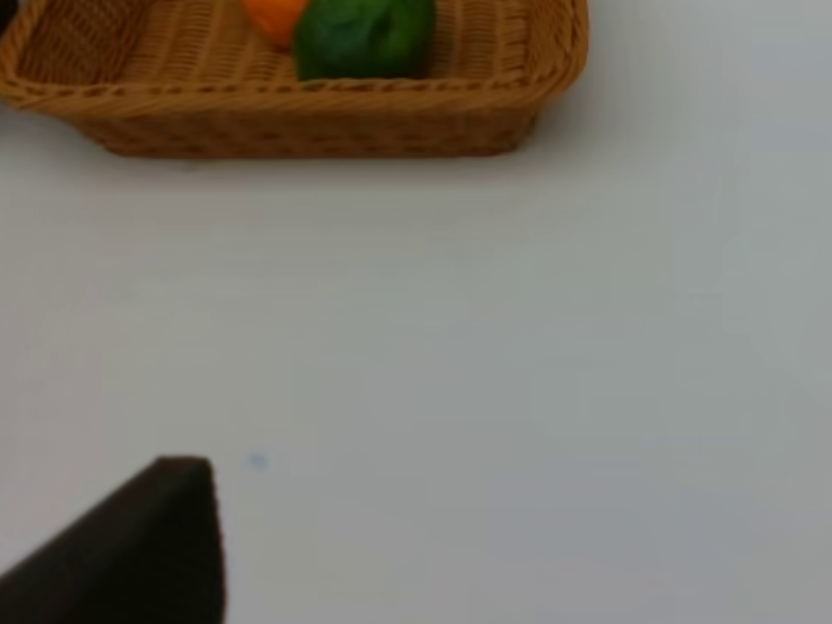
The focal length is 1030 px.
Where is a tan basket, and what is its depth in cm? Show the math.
Pixel: (501, 115)
Edge pixels: (8, 29), (588, 20)
Apparent size = √((588 - 8)² + (29 - 20)²) = 580 px
True size ≈ 29.9 cm
Distance from the camera = focal length × true size / apparent size = 1030 × 29.9 / 580 = 53.1 cm
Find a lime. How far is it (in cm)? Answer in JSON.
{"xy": [367, 17], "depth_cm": 52.3}
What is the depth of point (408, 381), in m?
0.455
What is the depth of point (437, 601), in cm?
38.6
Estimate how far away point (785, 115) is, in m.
0.569
